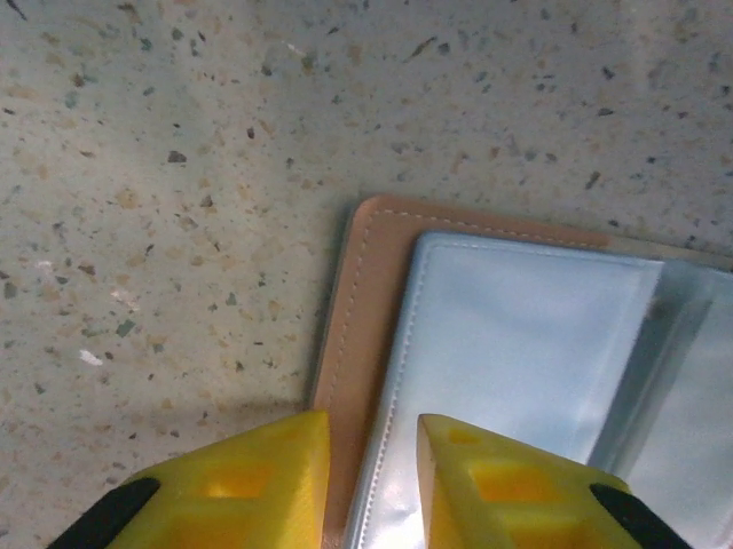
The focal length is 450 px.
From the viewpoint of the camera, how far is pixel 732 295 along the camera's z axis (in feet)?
0.361

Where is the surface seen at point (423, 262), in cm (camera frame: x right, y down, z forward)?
(1.1, -0.2, 8.9)

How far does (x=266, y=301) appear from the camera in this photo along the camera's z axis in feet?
0.300

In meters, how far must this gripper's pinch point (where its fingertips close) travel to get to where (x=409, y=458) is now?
0.016

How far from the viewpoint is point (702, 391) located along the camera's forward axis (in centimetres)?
11.7

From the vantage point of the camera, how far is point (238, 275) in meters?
0.088

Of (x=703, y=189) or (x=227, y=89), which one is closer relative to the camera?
(x=227, y=89)

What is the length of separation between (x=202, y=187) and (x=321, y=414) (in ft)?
0.159

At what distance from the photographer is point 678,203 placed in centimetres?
10.6

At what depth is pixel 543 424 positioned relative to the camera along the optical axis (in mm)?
108

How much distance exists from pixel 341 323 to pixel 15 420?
0.068 m

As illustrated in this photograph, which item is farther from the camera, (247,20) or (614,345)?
(614,345)

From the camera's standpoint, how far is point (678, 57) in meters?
0.093

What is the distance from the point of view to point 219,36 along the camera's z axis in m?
0.074

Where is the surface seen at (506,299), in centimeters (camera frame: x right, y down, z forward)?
(3.0, 0.5, 9.5)

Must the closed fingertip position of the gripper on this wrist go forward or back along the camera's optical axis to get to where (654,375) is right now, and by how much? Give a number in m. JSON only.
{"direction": "forward", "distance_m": 0.018}

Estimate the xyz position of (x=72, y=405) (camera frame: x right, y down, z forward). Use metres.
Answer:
(-0.060, 0.027, 0.090)

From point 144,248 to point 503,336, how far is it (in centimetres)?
7.5

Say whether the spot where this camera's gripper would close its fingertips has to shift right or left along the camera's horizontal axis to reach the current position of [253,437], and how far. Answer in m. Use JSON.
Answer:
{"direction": "left", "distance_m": 0.021}

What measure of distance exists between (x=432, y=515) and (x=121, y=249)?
0.236 feet

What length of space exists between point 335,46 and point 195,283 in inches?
2.02

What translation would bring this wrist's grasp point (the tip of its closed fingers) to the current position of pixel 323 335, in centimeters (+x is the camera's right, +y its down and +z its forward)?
(-1.1, -2.1, 0.3)

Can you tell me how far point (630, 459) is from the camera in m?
0.119

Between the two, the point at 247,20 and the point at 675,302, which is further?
the point at 675,302

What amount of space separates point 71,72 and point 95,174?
0.054ft
